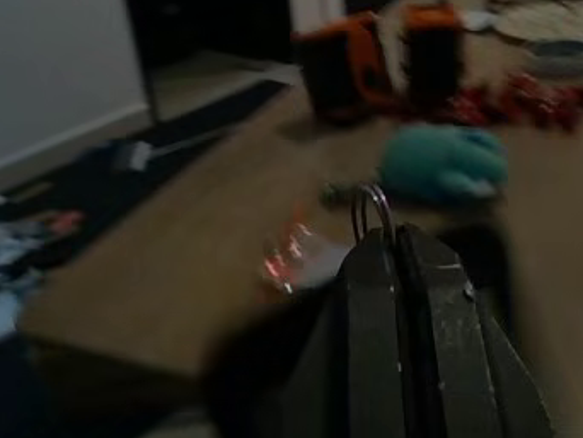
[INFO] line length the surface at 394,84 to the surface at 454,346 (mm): 686
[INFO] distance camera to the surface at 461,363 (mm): 76
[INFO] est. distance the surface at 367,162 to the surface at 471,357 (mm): 523
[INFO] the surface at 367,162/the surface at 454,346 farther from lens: surface at 367,162
